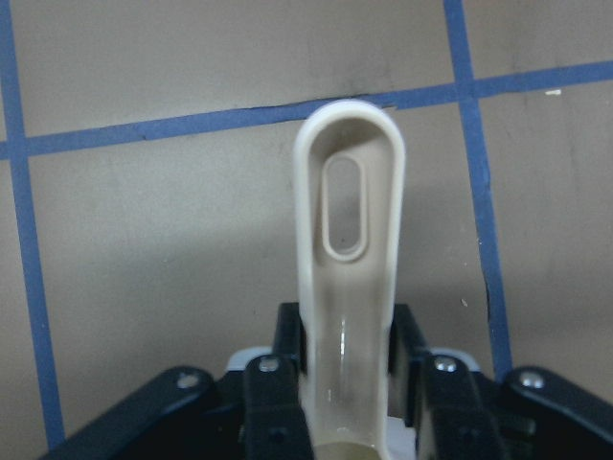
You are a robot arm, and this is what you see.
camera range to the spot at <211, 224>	24 centimetres
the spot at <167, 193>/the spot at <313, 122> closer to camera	the spot at <313, 122>
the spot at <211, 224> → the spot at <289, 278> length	5 centimetres
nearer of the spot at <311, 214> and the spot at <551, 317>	the spot at <311, 214>
